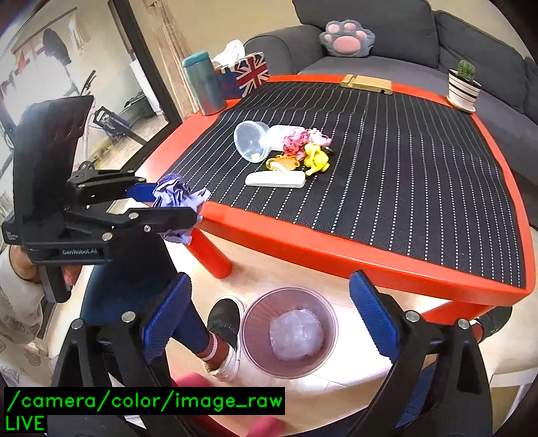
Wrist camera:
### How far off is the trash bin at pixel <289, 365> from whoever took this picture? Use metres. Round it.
0.43 meters

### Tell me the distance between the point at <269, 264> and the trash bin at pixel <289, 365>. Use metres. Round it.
0.35 meters

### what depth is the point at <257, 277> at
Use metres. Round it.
0.69 meters

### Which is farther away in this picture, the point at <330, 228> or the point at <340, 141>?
The point at <340, 141>

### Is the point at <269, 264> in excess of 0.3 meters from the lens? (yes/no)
Yes

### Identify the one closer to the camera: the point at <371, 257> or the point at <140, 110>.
The point at <371, 257>

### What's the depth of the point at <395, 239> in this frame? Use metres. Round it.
0.17 meters

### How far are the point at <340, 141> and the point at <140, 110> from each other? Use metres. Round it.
2.95 meters

